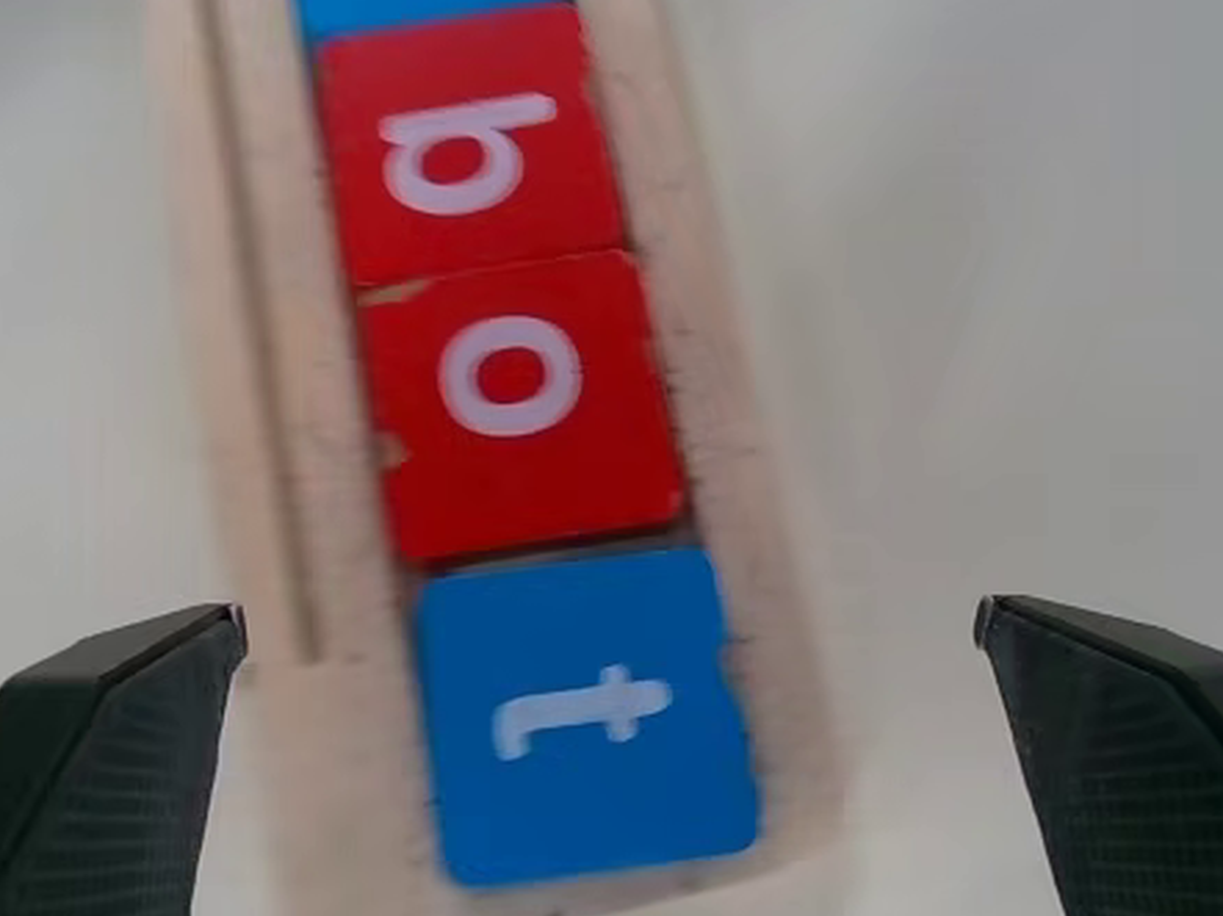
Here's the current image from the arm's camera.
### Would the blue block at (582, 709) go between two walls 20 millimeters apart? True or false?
False.

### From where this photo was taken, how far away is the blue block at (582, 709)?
Around 108 millimeters.

